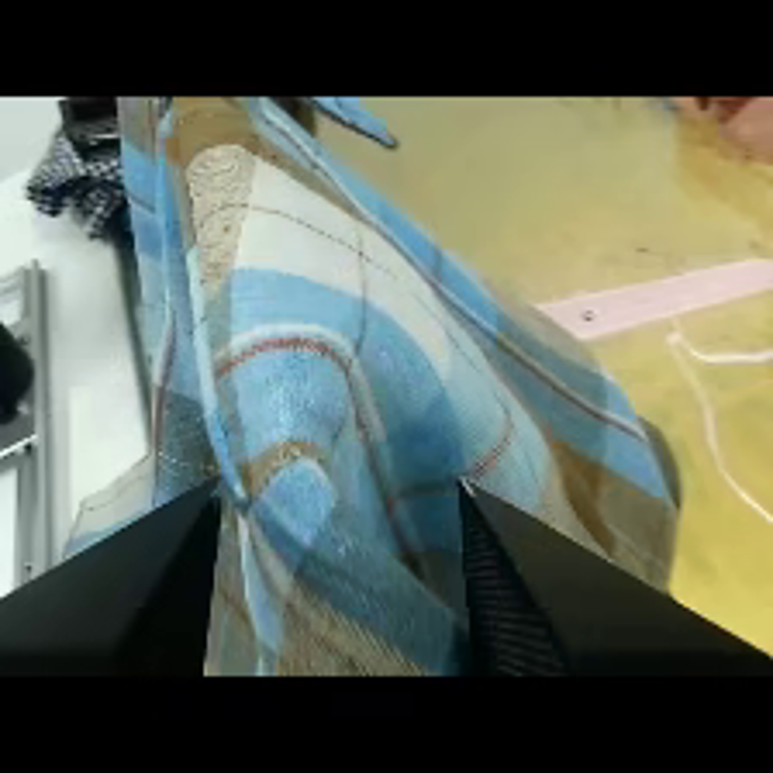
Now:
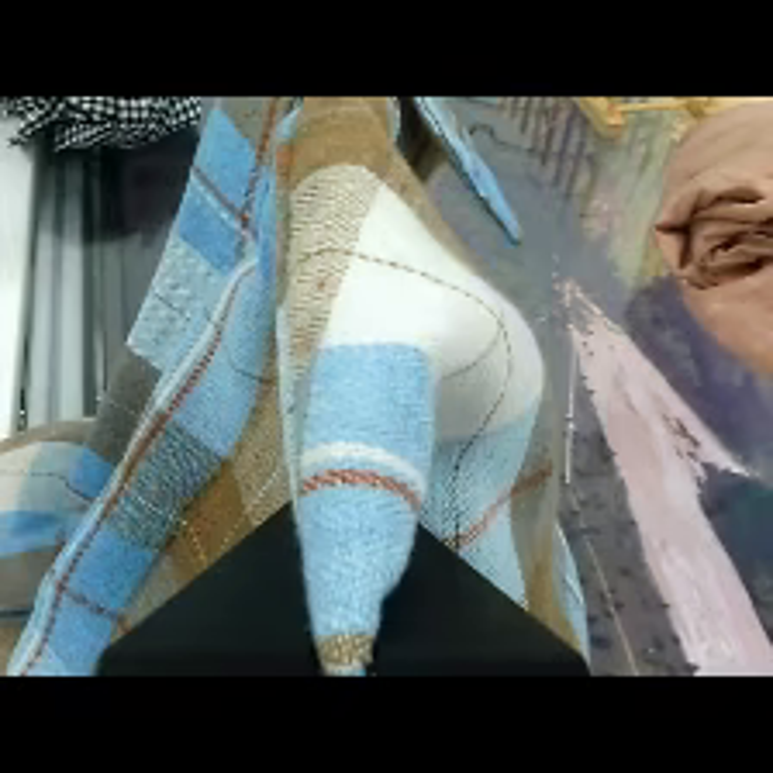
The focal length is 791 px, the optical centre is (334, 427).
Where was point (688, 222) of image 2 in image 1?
out of view
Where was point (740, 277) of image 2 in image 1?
out of view
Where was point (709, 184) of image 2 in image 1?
out of view
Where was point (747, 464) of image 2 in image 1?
out of view
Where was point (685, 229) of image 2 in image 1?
out of view
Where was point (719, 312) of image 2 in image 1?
out of view
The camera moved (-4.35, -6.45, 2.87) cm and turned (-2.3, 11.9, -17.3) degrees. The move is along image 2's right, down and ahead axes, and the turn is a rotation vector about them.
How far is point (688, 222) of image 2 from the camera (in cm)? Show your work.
Same point in image 1: out of view, so can't triangulate
Estimated depth ≈ 62.8 cm
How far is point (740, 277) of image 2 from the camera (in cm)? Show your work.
Same point in image 1: out of view, so can't triangulate
Estimated depth ≈ 59.7 cm
